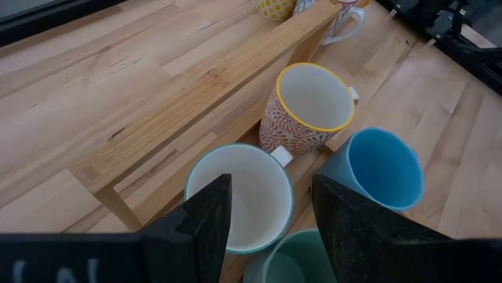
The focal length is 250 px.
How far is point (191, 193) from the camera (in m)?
0.189
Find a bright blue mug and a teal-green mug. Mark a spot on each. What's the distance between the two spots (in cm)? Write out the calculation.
Bright blue mug: pixel (379, 167), depth: about 29.0 cm
Teal-green mug: pixel (294, 259), depth: about 27.7 cm
Difference in the image plane: about 14.1 cm
Depth difference = 29.0 - 27.7 = 1.3 cm
Distance = sqrt(difference in the image plane^2 + depth difference^2) = sqrt(14.1^2 + 1.3^2) = 14.2 cm
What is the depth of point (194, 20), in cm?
41.5
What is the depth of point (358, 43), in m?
0.508
